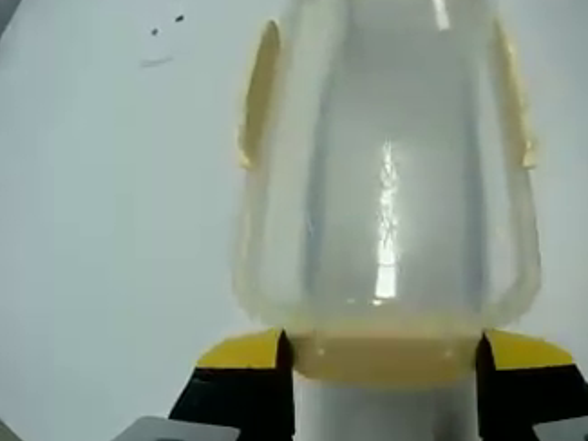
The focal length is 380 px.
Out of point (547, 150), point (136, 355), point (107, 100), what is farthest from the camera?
point (107, 100)

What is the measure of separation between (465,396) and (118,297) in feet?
0.873

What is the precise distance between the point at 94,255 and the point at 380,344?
11.39 inches

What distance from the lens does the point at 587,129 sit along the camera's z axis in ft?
0.659

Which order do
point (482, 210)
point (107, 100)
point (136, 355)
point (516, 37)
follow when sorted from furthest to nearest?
point (107, 100) > point (136, 355) > point (516, 37) > point (482, 210)

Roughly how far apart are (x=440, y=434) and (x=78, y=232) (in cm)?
33.8

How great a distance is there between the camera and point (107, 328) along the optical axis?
29.4cm

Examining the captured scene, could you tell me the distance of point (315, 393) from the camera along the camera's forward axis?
0.228 meters

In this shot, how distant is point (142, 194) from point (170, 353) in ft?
0.426

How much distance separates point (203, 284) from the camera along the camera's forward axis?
27.1 centimetres

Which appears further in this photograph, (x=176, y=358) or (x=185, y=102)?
(x=185, y=102)

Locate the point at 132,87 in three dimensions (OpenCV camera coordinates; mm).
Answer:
(-169, -124, 349)

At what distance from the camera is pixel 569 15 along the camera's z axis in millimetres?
219

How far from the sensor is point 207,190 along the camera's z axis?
0.942 feet

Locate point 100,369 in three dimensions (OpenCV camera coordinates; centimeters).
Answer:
(-17.5, 13.4, 28.9)

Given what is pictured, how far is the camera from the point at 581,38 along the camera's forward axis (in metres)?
0.212

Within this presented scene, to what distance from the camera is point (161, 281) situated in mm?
284

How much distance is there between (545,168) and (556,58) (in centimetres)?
9.4

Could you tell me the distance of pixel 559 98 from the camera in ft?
0.695

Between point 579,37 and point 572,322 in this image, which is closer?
point 572,322

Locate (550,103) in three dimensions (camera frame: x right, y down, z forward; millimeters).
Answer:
(176, -77, 214)

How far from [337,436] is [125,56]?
404mm

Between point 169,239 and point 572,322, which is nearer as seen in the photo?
point 572,322
